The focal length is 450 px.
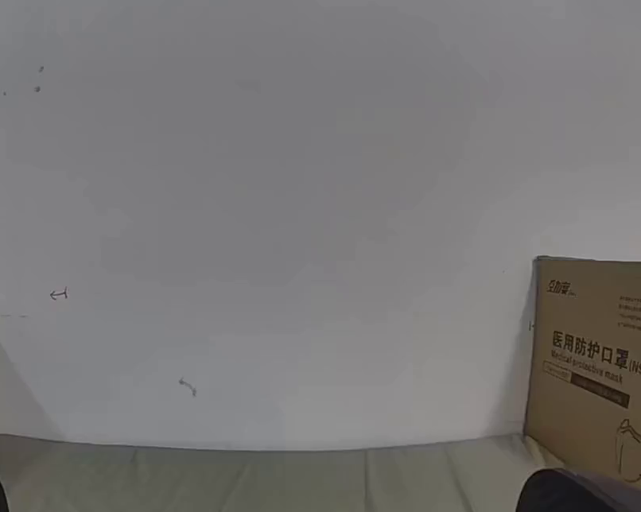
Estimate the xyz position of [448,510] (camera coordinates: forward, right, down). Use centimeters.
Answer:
(77.3, 26.1, 48.8)

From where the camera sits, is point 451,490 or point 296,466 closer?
point 451,490

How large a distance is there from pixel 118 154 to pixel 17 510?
2.745ft

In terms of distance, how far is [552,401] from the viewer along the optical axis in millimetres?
1058

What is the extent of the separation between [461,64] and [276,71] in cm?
50.4

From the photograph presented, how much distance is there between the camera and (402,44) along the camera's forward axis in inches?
43.82

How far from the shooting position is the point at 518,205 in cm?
116.1

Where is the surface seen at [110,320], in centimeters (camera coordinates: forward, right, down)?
(101.6, -50.9, 15.8)

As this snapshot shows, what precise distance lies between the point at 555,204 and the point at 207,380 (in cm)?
104.8

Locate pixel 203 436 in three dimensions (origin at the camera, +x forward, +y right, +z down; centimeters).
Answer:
(104.5, -28.3, 45.5)

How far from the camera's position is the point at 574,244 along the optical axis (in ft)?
3.90

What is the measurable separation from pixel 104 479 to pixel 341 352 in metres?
0.63

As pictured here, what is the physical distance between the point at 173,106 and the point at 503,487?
1164 mm

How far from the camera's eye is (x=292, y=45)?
1.07 metres

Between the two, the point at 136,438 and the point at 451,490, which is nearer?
the point at 451,490

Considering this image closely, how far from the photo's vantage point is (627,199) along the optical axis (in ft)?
3.98

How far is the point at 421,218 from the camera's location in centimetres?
112.4

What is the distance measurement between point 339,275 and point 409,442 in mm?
483

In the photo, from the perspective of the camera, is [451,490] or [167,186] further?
[167,186]

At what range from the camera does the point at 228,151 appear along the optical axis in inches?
41.57

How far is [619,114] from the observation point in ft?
3.94
